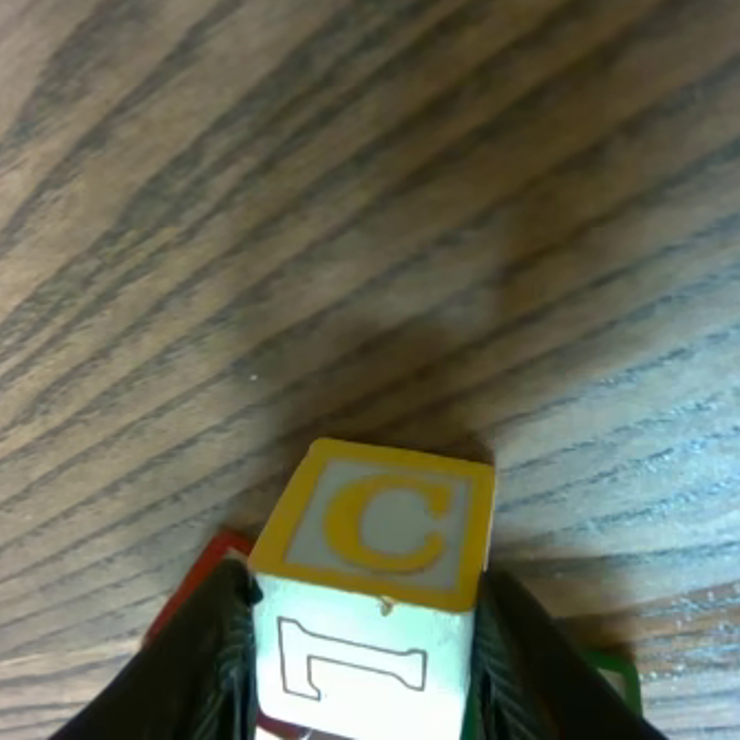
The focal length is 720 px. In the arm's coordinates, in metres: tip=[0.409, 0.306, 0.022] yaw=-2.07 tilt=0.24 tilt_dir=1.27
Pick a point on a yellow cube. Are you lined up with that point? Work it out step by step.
Yellow cube: at (372, 544)
Going straight down, the gripper lands at: (380, 602)
Offset right in the image: about -0.002 m
Offset up in the image: about 0.007 m
Image right, in the arm's axes = (cos(yaw), sin(yaw)) = (cos(-2.07), sin(-2.07)) = (-0.479, -0.878)
Image up, in the arm's axes = (-sin(yaw), cos(yaw)) = (0.878, -0.479)
Move = offset right * image right + offset up * image up = -0.002 * (-0.479, -0.878) + 0.007 * (0.878, -0.479) = (0.007, -0.002) m
Target = tip + move = (0.409, 0.306) + (0.007, -0.002) = (0.416, 0.304) m
Length of the move = sqrt(0.007^2 + (-0.002)^2) = 0.007 m
Lined up (within 0.02 m)? 0.007 < 0.02, so yes
